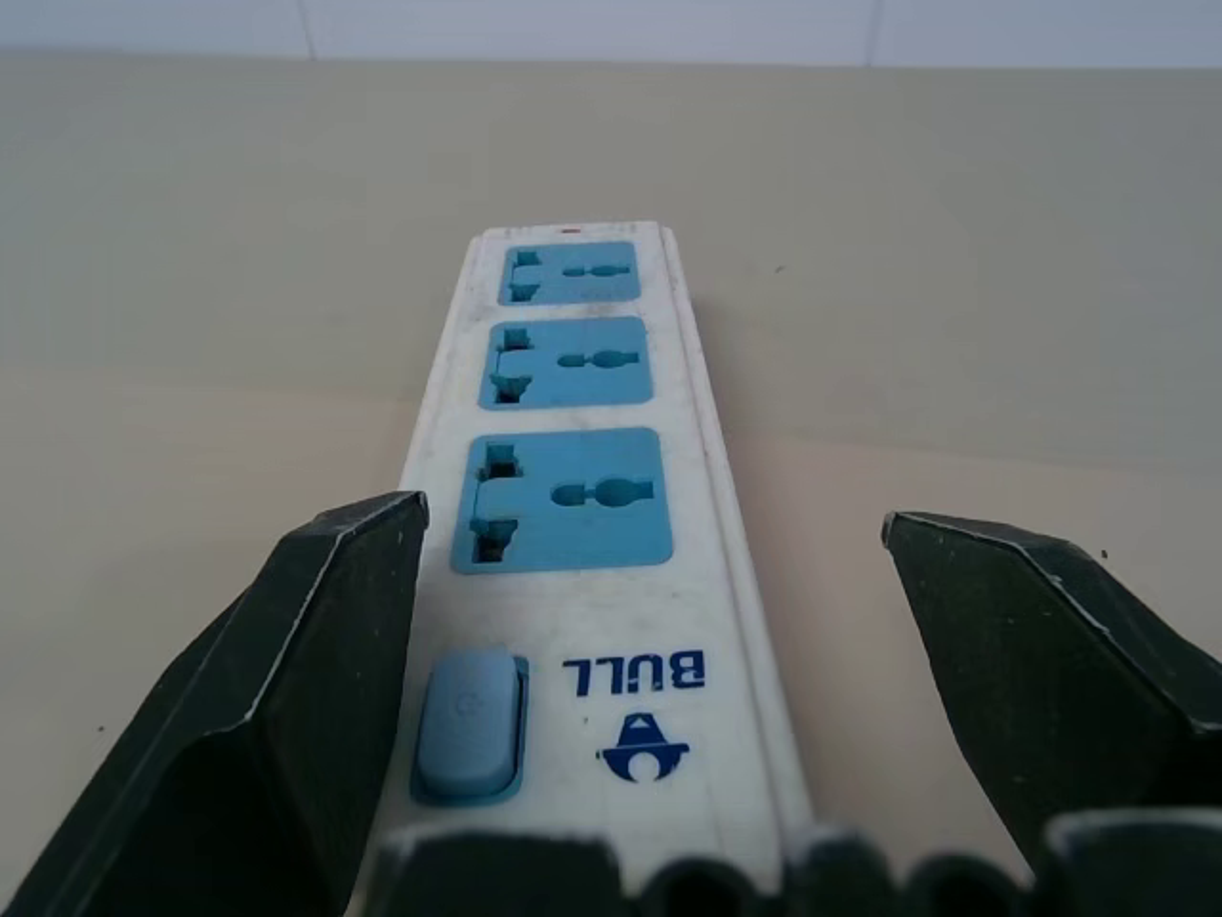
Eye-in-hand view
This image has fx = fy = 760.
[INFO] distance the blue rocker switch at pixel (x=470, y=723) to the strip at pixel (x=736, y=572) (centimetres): 4.1
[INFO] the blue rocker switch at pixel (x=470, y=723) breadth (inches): 0.5
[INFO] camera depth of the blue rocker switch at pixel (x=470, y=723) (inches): 3.4
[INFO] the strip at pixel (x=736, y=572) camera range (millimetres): 105
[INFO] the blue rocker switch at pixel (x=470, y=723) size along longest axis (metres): 0.018
